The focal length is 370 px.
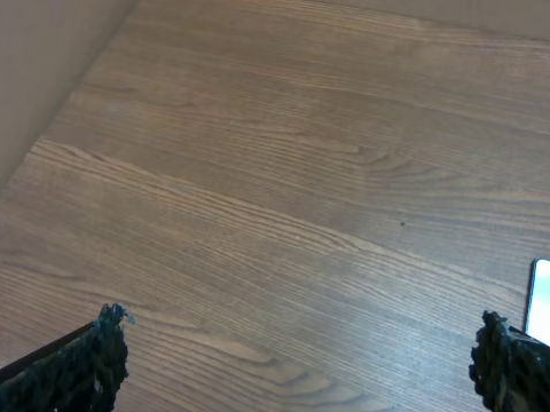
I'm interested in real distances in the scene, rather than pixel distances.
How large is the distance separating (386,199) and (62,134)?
0.49 m

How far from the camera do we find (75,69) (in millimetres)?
630

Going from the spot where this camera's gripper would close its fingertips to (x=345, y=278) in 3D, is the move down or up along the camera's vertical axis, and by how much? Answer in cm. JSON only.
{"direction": "down", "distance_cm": 5.1}

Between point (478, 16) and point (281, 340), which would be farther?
point (478, 16)

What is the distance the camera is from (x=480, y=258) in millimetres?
410

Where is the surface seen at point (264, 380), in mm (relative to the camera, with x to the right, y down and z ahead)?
(-11, 189, 404)

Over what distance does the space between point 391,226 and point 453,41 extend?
0.32 m

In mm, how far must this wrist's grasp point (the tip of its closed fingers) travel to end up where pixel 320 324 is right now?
338

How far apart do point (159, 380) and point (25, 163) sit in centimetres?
39.0

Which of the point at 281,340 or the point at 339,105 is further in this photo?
the point at 339,105

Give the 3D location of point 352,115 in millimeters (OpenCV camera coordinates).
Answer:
(109, -128, 517)

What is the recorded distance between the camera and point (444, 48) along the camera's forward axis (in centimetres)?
53.7

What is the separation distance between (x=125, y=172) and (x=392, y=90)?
39.8cm

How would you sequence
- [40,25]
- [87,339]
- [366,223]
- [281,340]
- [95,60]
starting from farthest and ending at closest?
[95,60] > [40,25] > [366,223] > [281,340] > [87,339]

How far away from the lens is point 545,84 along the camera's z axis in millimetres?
485

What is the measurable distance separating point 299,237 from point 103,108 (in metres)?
0.38

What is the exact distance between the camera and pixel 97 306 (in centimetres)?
47.2

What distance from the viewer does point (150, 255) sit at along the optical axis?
0.49m

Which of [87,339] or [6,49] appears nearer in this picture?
[87,339]

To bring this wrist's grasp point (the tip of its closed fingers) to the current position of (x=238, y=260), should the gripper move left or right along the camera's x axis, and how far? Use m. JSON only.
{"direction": "left", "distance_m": 0.050}

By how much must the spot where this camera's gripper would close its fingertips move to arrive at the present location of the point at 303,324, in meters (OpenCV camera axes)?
(0.026, 0.100, 0.323)

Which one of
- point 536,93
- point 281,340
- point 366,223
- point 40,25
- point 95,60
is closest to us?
point 281,340

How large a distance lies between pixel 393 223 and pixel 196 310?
258 millimetres

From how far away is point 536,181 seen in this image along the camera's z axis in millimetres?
433

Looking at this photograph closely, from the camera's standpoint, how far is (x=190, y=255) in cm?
47.6

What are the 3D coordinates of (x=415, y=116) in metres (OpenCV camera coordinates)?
(0.194, -0.124, 0.499)

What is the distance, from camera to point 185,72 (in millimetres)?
604
